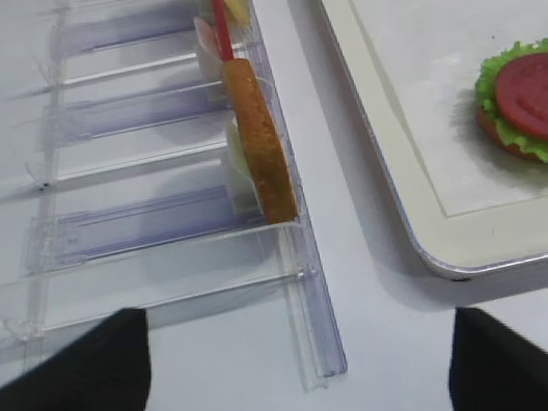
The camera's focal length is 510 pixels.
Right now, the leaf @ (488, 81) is 0.299 m from the gripper tips.
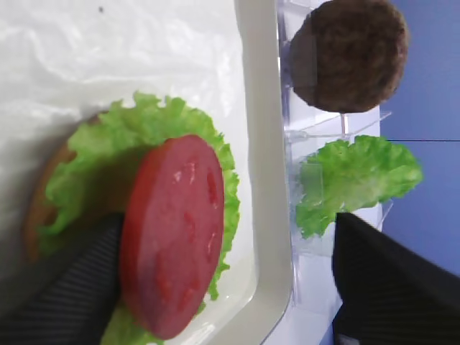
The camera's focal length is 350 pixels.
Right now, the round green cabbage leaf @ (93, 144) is 0.060 m from the gripper tips.
